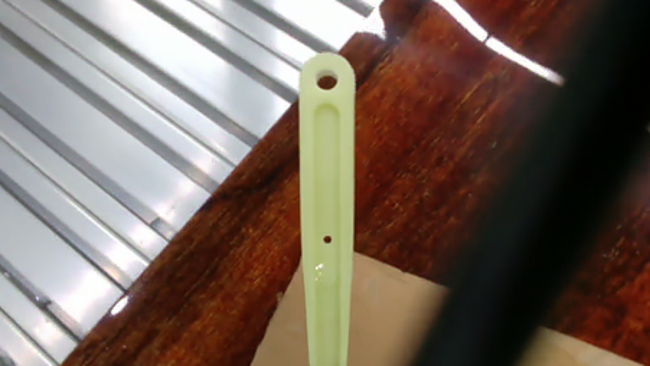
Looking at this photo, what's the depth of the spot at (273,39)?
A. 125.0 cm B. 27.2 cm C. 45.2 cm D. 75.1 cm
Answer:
C
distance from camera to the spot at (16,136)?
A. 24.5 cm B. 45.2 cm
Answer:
B
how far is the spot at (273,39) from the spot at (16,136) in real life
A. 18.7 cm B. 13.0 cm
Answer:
A
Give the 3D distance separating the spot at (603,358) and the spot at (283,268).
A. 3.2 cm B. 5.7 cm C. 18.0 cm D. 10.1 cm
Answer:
C
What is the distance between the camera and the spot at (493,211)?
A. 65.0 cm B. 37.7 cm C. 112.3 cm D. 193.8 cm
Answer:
B
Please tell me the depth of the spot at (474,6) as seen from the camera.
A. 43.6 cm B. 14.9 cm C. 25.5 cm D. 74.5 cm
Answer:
A
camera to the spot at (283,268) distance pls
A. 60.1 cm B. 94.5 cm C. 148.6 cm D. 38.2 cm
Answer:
D
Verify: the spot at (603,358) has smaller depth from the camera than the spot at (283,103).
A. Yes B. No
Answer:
A
